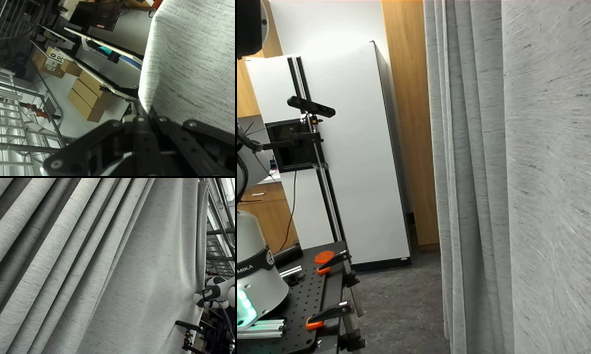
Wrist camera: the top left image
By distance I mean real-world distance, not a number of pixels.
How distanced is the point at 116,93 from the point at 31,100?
2180 mm

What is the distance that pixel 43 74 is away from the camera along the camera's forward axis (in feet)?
12.219

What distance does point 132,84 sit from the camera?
1922mm

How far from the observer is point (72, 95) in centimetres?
202.9

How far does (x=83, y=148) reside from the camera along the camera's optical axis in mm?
96

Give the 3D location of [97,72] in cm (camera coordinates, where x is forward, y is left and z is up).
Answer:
(178.4, 19.8, 15.3)

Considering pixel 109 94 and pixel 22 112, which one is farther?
pixel 22 112

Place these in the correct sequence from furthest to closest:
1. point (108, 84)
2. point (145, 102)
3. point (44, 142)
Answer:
point (44, 142) > point (108, 84) > point (145, 102)

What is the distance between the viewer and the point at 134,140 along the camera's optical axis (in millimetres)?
98

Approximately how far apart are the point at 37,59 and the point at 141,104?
3307 mm

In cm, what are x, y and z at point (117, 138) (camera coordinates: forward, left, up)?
(11.9, 0.0, -3.3)

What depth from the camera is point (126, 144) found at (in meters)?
0.125

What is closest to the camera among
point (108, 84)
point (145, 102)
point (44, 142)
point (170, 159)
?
point (170, 159)

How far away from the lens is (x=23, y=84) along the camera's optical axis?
12.153ft

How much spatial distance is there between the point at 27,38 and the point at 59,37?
1370 mm

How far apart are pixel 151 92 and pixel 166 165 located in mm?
80

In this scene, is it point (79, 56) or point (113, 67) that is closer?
point (113, 67)

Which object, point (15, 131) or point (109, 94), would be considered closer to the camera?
point (109, 94)

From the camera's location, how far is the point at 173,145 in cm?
10.0

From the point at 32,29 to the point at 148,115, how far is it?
474.4 cm

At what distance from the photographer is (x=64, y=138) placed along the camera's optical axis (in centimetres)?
215.9

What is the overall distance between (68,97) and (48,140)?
54.9 cm

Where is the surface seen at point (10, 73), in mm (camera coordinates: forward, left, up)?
(3561, 2185, 298)
